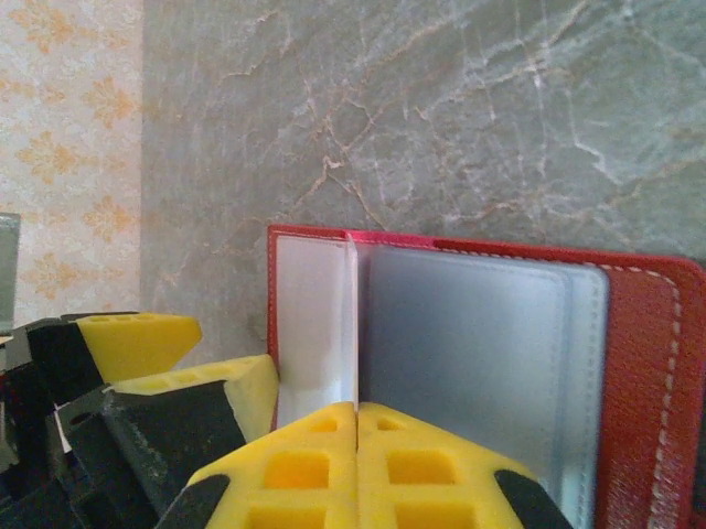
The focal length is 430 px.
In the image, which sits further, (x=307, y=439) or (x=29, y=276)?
(x=29, y=276)

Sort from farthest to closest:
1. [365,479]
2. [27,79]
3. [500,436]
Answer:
1. [27,79]
2. [500,436]
3. [365,479]

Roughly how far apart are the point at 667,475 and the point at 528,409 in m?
0.024

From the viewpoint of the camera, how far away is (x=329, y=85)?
159mm

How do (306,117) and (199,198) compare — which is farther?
(199,198)

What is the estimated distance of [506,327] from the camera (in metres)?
0.089

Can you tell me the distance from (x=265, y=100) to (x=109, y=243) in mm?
441

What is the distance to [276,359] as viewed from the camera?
7.43 inches

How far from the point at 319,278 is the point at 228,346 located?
136mm

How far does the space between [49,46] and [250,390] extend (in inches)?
20.41

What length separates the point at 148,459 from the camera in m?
0.132

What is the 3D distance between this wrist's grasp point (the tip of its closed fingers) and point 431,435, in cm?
2.3

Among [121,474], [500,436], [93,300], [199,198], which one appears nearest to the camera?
[500,436]

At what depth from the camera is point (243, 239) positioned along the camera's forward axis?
237mm

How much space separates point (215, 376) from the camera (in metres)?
0.154

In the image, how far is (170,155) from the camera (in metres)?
0.382

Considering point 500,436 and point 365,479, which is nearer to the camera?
point 365,479

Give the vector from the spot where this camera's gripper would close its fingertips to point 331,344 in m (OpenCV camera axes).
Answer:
(-0.009, -0.007, 0.054)

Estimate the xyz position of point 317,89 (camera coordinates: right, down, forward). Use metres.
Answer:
(-0.016, -0.066, 0.166)

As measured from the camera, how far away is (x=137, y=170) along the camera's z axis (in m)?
0.546

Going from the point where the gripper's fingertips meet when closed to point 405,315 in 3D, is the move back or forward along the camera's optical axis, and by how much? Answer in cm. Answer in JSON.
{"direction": "forward", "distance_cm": 2.0}

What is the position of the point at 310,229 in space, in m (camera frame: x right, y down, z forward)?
(-0.018, -0.012, 0.168)

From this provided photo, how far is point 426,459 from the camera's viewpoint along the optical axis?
7.1cm

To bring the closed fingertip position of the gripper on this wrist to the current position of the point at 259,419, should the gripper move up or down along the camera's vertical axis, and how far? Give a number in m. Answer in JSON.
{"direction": "down", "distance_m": 0.024}

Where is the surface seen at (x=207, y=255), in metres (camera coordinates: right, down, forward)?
(-0.102, -0.004, 0.295)

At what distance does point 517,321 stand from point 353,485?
0.047 m

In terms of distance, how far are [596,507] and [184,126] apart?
35.0 cm
